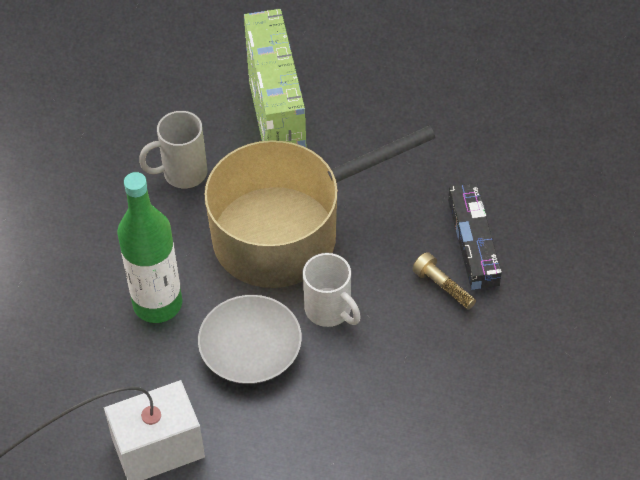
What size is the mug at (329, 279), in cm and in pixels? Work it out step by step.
Actual size: about 11.1 cm
Opposite edges: (327, 253), (333, 325)
Size in the image = sqrt((333 - 327)^2 + (325 - 253)^2) = 72 px
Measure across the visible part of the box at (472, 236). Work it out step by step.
Actual size: about 5.1 cm
Opposite edges: (458, 240), (490, 232)
Size in the image = sqrt((490 - 458)^2 + (240 - 232)^2) = 33 px
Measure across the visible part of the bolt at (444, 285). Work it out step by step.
Actual size: about 10.9 cm
Opposite edges: (417, 258), (467, 308)
Size in the image = sqrt((467 - 417)^2 + (308 - 258)^2) = 71 px
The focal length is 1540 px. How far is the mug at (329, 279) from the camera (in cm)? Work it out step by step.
Distance from the camera = focal length * actual size / size in the image = 1540 * 11.1 / 72 = 237.4 cm
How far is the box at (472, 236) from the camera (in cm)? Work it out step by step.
Distance from the camera = focal length * actual size / size in the image = 1540 * 5.1 / 33 = 238.0 cm
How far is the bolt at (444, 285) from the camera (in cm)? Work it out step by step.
Distance from the camera = focal length * actual size / size in the image = 1540 * 10.9 / 71 = 236.4 cm
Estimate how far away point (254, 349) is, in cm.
229.6
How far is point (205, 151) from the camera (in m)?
2.52
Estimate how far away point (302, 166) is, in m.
2.41
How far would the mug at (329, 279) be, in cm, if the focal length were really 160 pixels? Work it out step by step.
Distance from the camera = focal length * actual size / size in the image = 160 * 11.1 / 72 = 24.7 cm
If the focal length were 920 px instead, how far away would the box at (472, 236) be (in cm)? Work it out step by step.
Distance from the camera = focal length * actual size / size in the image = 920 * 5.1 / 33 = 142.2 cm
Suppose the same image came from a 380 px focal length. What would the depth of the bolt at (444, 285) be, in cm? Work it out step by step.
Distance from the camera = focal length * actual size / size in the image = 380 * 10.9 / 71 = 58.3 cm
